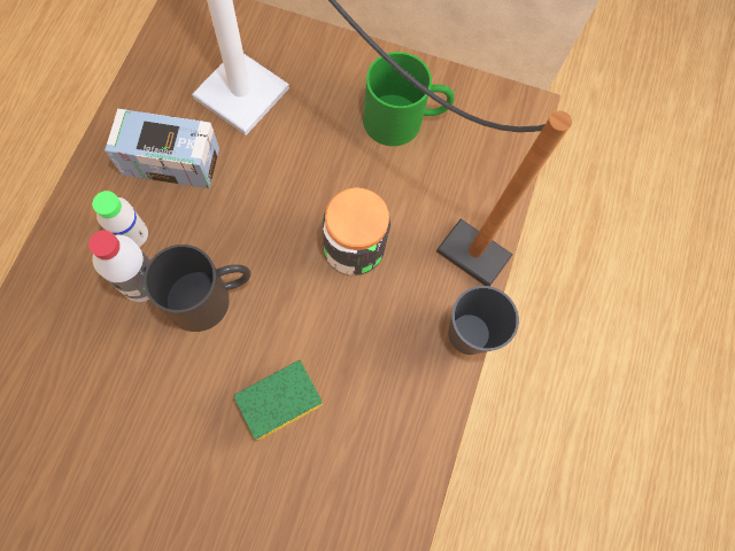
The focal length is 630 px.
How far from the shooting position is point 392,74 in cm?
86.5

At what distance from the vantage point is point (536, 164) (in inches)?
23.00

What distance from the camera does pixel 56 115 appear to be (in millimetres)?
1687

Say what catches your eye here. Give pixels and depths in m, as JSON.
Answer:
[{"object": "jar", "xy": [355, 231], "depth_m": 0.736}, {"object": "box", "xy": [163, 148], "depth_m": 0.795}, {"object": "cup", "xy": [482, 320], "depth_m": 0.819}, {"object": "mug", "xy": [399, 92], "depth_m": 0.905}]

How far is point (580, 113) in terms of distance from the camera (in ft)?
5.83

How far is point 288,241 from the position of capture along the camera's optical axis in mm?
841

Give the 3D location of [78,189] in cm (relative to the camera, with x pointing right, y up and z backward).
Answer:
(-39.6, 11.7, -84.6)

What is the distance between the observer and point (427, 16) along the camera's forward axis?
43.28 inches

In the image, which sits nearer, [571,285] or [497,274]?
[497,274]

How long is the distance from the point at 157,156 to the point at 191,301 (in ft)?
0.62

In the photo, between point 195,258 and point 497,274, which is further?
point 497,274

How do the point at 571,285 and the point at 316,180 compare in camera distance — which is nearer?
the point at 316,180

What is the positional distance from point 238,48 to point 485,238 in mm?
392

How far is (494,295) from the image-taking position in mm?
755

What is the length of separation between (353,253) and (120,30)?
1416mm

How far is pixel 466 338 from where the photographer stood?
0.81 m

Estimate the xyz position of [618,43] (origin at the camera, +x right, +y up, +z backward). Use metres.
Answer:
(0.727, 0.675, -1.855)

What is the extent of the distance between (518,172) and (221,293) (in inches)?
14.62
